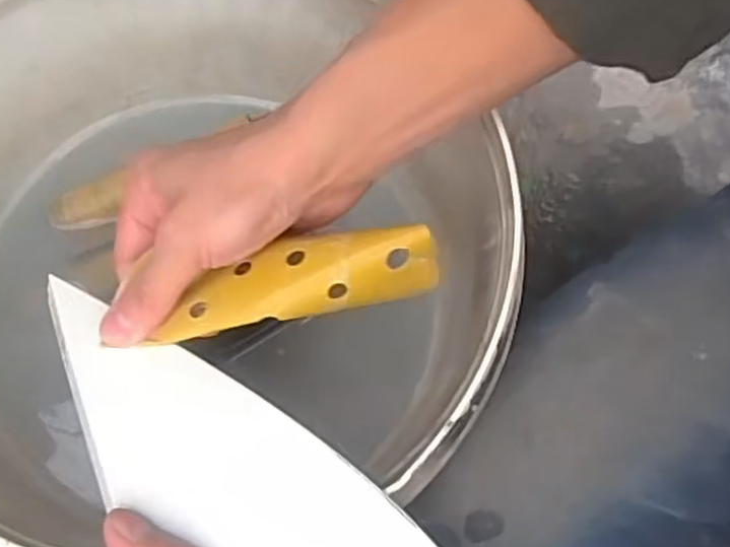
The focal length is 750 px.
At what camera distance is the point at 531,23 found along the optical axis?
11.55 inches

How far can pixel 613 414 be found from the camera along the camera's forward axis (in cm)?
34.7

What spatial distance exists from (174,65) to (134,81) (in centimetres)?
2.7

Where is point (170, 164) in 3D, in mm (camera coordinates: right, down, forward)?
(-82, -45, 305)

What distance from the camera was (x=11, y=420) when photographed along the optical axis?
0.420 metres

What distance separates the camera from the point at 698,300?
1.187 ft

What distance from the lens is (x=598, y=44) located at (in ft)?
0.984

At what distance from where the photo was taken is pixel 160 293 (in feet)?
0.979

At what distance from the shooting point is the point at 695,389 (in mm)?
349

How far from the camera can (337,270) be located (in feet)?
0.988

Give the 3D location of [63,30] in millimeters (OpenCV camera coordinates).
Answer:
(-167, -134, 399)

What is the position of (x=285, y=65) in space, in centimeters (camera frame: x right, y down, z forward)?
(-5.0, -12.4, 45.1)

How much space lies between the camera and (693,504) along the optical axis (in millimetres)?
349

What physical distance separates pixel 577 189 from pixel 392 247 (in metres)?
0.486

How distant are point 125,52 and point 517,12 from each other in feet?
0.799

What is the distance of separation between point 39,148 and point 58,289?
5.96 inches
